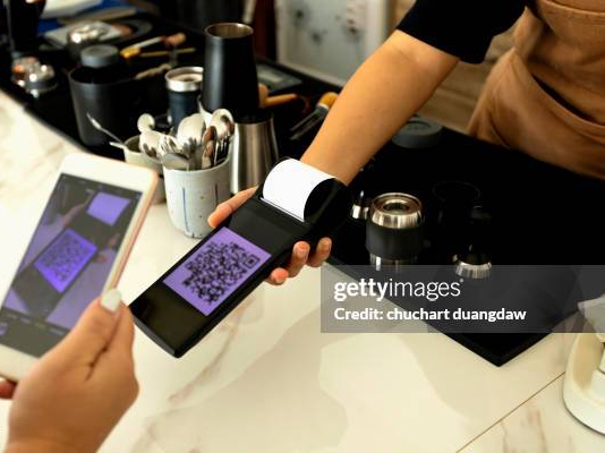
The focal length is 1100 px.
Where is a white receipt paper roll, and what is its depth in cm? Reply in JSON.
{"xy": [292, 186], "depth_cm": 104.1}
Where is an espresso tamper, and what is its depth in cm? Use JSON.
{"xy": [394, 230], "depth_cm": 107.2}
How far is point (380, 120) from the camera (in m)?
1.17
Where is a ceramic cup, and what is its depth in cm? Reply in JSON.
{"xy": [195, 197], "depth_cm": 116.9}
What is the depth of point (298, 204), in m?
1.04
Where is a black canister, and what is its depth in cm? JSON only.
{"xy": [103, 95], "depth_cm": 132.4}
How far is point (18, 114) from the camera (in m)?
1.53
